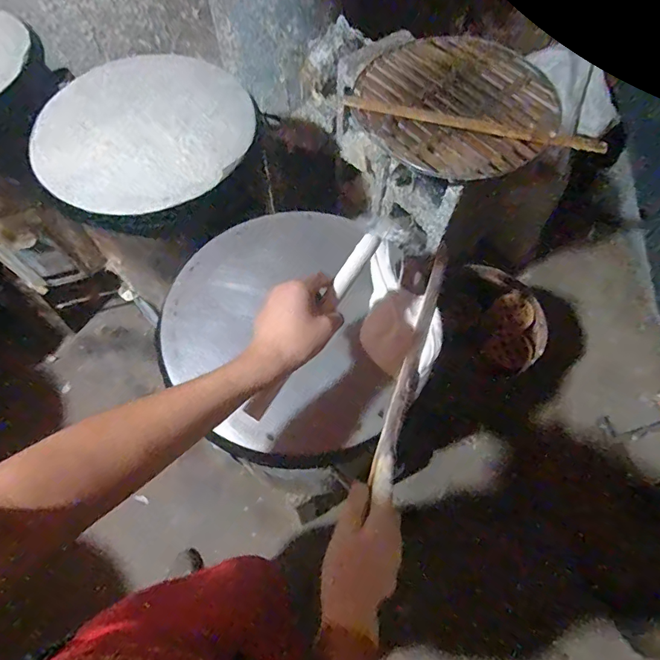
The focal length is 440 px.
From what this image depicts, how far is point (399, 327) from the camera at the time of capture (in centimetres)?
58.8

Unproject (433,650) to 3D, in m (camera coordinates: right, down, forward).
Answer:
(0.277, 0.858, 1.190)

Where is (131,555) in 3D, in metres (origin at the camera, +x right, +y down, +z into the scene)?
(-0.516, 0.587, 1.157)

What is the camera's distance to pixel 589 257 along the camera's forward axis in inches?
66.24

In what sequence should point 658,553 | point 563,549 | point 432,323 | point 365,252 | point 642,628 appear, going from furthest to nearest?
point 563,549 > point 658,553 > point 642,628 > point 432,323 > point 365,252

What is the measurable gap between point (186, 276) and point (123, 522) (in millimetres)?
867

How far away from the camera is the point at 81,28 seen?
1289 millimetres

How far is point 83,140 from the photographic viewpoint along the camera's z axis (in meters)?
0.733

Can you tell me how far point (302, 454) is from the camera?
537 mm

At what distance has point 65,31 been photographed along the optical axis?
4.221 feet

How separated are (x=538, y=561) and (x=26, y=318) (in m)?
1.606

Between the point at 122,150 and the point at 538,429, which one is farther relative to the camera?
the point at 538,429

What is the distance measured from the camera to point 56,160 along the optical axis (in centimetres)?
71.9

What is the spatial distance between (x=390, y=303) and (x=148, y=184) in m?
0.425

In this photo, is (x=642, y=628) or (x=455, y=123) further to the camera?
(x=642, y=628)

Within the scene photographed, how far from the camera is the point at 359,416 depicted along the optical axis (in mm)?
555

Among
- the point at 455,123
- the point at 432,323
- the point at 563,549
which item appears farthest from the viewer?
the point at 563,549

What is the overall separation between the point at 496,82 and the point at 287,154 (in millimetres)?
534

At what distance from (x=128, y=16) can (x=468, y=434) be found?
158.1cm

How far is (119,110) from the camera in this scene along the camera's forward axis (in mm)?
781

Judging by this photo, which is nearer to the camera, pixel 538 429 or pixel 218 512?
pixel 218 512

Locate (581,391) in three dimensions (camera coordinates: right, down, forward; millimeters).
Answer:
(938, 231, 1656)

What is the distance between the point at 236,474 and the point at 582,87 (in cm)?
151.3
